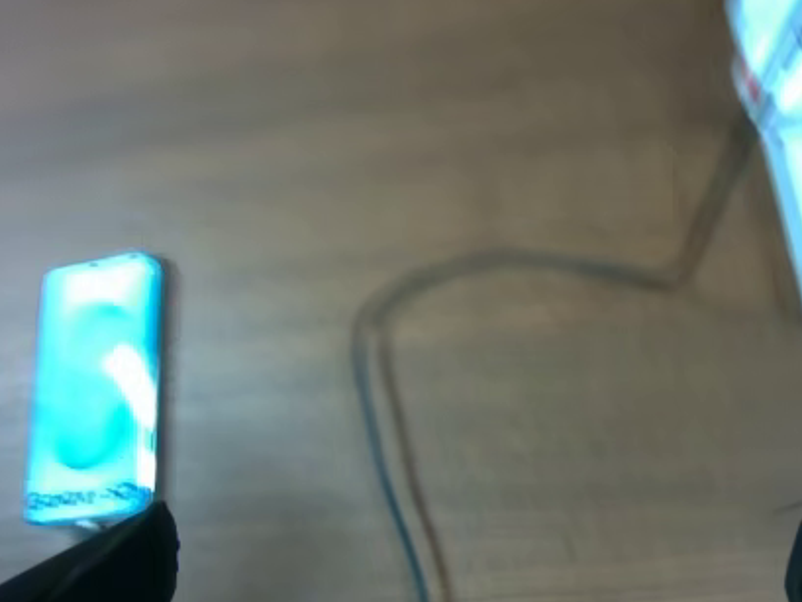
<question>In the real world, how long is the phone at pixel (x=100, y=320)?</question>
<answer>around 5.8 inches</answer>
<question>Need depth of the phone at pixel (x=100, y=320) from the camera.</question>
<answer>around 14.1 inches</answer>
